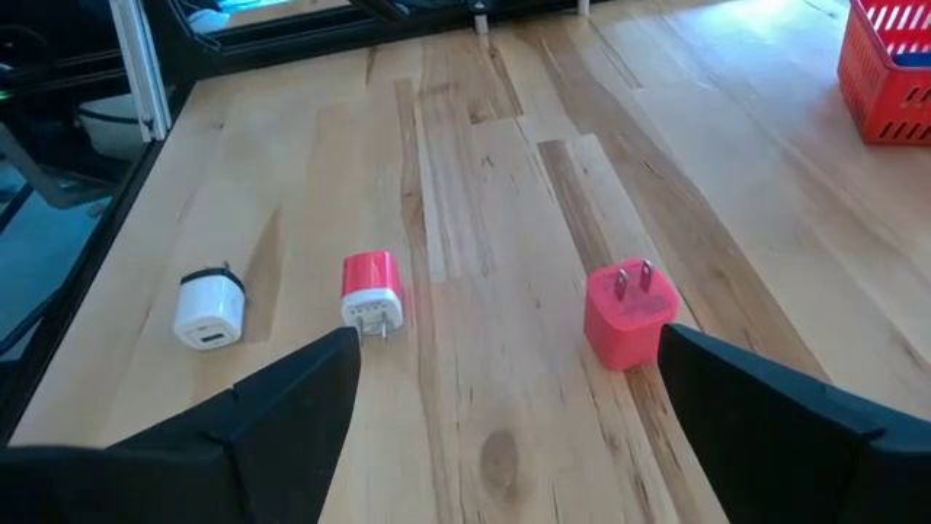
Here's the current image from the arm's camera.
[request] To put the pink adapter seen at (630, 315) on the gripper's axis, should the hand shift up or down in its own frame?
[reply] Shift down.
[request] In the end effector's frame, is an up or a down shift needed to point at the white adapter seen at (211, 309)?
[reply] Move down.
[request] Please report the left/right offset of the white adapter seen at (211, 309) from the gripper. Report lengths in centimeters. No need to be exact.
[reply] That's 15 centimeters to the left.
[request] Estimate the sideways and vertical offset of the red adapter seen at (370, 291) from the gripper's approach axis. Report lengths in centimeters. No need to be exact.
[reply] Move the gripper 6 centimeters to the left and 4 centimeters down.
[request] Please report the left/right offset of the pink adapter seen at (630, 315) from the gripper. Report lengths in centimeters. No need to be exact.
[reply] That's 6 centimeters to the right.
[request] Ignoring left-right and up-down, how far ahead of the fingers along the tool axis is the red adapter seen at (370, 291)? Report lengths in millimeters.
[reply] Still 122 millimeters.
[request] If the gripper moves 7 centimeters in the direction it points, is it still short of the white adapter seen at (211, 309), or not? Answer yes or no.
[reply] yes
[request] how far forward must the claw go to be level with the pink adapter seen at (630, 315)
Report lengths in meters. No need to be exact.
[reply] Looks like 0.09 meters.
